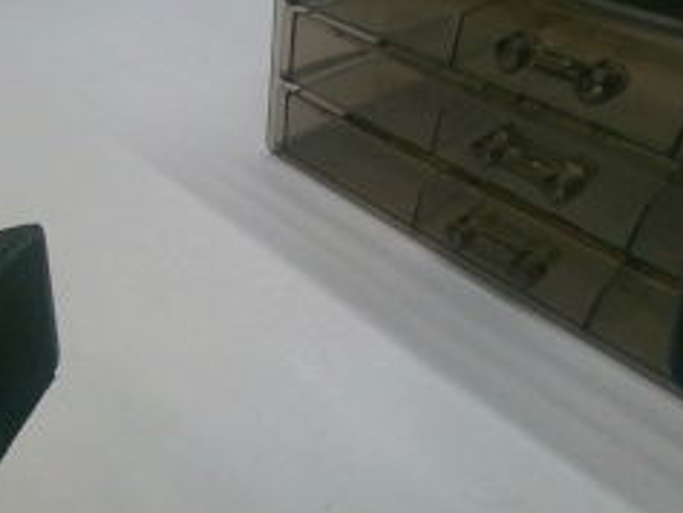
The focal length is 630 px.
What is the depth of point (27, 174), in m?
0.259
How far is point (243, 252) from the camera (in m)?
0.230
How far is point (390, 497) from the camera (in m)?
0.160
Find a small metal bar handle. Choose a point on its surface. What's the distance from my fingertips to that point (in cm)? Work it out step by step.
Where the fingertips would meet: at (339, 252), depth ~ 11.2 cm
Small metal bar handle: at (597, 79), depth ~ 16.6 cm
Forward = object depth - fingertip depth = 16.6 - 11.2 = 5.4 cm
Right of the fingertips ~ 7.3 cm
Down from the fingertips ~ -4.2 cm
Distance = sqrt(forward**2 + right**2 + down**2) = sqrt(5.4**2 + 7.3**2 + (-4.2)**2) = 10.0 cm
